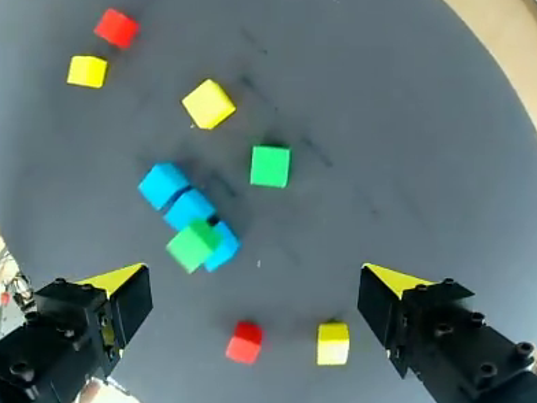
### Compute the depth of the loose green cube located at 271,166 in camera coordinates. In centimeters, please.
Depth: 23.7 centimeters.

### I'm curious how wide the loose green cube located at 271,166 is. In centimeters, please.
Around 3.1 centimeters across.

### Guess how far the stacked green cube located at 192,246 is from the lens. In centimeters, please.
It's roughly 22.0 centimeters from the lens.

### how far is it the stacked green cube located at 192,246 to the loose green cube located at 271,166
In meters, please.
Approximately 0.091 meters.

